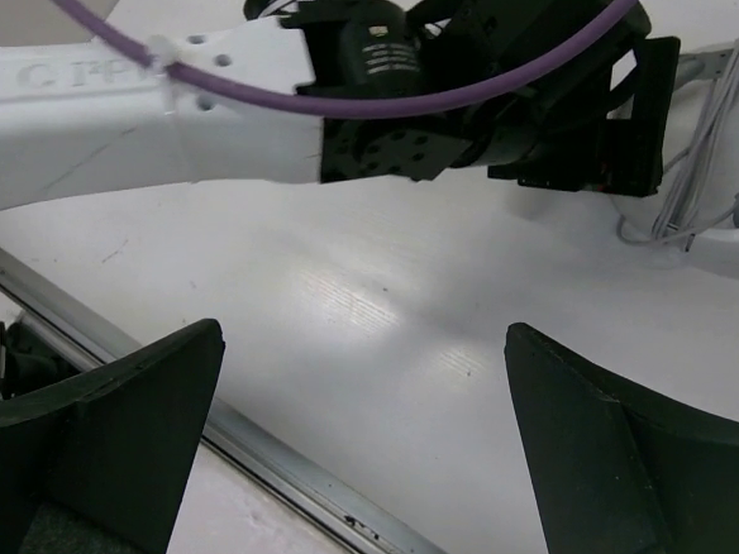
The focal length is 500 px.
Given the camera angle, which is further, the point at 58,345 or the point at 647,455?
the point at 58,345

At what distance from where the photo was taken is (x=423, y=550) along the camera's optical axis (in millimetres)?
407

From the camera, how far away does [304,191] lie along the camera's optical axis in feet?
1.77

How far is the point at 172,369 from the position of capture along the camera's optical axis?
4.58 inches

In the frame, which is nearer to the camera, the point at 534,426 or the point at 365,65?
the point at 534,426

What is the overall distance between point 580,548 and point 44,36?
33.38 inches

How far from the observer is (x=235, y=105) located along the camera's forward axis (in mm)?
206

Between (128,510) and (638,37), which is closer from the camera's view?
(128,510)

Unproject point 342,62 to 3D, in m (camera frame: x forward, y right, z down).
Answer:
(0.226, -0.012, -0.099)

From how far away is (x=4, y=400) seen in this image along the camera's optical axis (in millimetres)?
478

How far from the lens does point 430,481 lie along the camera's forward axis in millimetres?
420

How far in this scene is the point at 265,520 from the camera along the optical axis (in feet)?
1.46

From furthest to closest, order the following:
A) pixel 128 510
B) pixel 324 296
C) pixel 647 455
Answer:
1. pixel 324 296
2. pixel 128 510
3. pixel 647 455

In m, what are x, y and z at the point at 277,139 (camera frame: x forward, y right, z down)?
(0.220, -0.041, -0.061)

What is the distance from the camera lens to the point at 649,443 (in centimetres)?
7.0

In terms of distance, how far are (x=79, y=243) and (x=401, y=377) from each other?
0.44 meters

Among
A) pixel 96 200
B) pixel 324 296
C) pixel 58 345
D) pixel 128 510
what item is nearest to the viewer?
pixel 128 510

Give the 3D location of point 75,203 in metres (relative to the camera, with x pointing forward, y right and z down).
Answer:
(0.635, -0.375, -0.095)

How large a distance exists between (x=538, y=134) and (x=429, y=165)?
78 mm

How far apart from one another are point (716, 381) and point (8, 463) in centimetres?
45.0

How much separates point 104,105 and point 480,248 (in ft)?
1.13

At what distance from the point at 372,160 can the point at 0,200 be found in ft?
0.54

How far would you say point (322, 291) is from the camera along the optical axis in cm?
49.9
